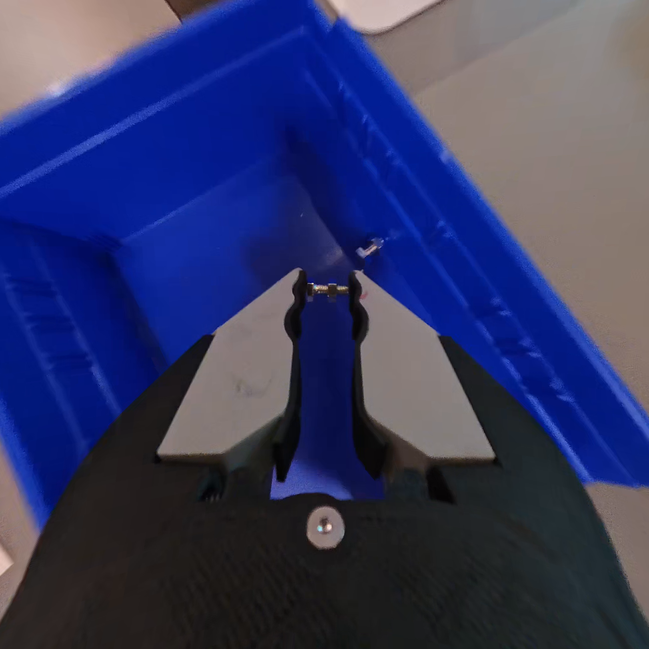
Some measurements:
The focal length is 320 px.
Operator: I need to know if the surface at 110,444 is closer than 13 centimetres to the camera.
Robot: Yes.
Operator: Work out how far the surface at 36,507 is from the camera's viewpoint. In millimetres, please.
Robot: 128 millimetres.
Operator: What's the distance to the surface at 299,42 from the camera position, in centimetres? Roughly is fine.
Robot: 17 centimetres.
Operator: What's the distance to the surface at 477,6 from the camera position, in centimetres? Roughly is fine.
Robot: 25 centimetres.
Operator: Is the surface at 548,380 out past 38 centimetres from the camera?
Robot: No.
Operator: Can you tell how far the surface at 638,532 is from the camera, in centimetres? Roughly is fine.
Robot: 22 centimetres.
